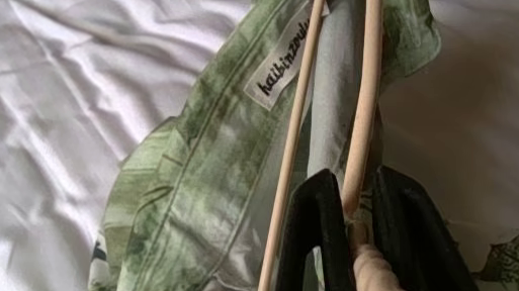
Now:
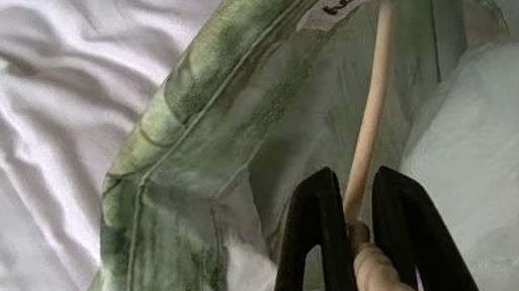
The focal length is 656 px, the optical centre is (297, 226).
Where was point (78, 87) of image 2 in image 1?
[152, 55]
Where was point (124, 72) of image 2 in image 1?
[190, 45]
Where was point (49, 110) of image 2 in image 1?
[127, 71]
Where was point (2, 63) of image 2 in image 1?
[87, 36]
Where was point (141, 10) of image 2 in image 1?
out of view
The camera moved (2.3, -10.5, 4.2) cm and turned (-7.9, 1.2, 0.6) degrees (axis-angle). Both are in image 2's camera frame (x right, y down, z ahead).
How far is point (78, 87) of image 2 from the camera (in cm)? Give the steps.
In image 1: (152, 55)
Lens distortion: small
Without the rotation = (152, 55) rotated by (7.9, -1.2, -0.6) degrees = (128, -45)
Parallax in y = -45 − 87 = -132 px
Pixels from centre = -45 − 226 = -271 px
Depth = (focal length × move down − pixels from centre × move ahead) ÷ parallax = (656 × (-10.5) − (-271) × 4.2) ÷ (-132) = (-6888 − (-1138.2)) ÷ (-132) = -5749.8 ÷ (-132) = 43.6 cm
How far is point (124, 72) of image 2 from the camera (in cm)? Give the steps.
In image 1: (190, 45)
Lens distortion: small
Without the rotation = (190, 45) rotated by (7.9, -1.2, -0.6) degrees = (168, -56)
Parallax in y = -56 − 72 = -128 px
Pixels from centre = -56 − 226 = -282 px
Depth = (focal length × move down − pixels from centre × move ahead) ÷ parallax = (656 × (-10.5) − (-282) × 4.2) ÷ (-128) = (-6888 − (-1184.4)) ÷ (-128) = -5703.6 ÷ (-128) = 44.6 cm
